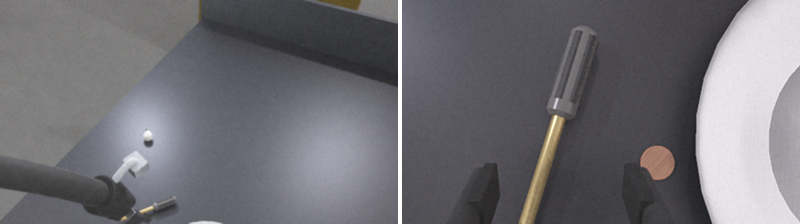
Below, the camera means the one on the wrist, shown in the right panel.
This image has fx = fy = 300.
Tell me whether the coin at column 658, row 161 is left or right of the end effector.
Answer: Hmm, right.
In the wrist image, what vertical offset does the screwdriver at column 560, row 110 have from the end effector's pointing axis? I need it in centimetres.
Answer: Jog 1.9 cm up.
